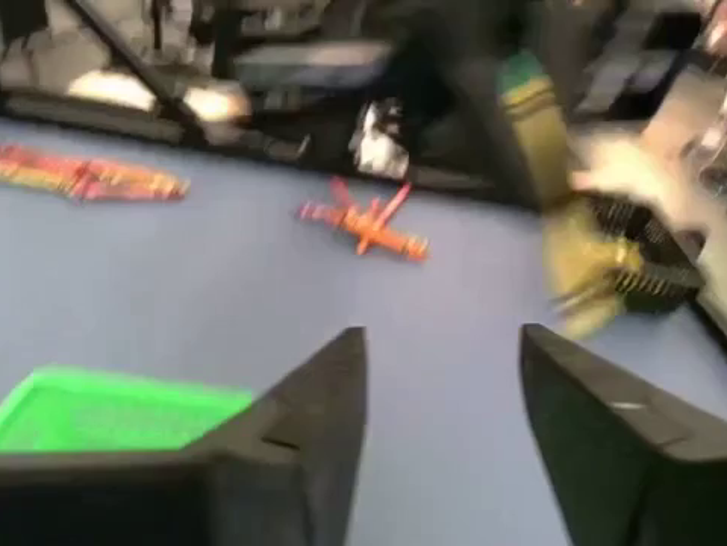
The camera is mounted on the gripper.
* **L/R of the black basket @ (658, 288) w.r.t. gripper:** right
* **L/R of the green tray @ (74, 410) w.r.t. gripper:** left
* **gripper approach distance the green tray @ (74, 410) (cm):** 7.9
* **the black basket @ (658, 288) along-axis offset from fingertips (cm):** 28.5
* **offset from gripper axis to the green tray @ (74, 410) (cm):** left by 14.8, then down by 7.4
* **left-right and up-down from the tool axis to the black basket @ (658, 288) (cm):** right by 21.0, then down by 10.4
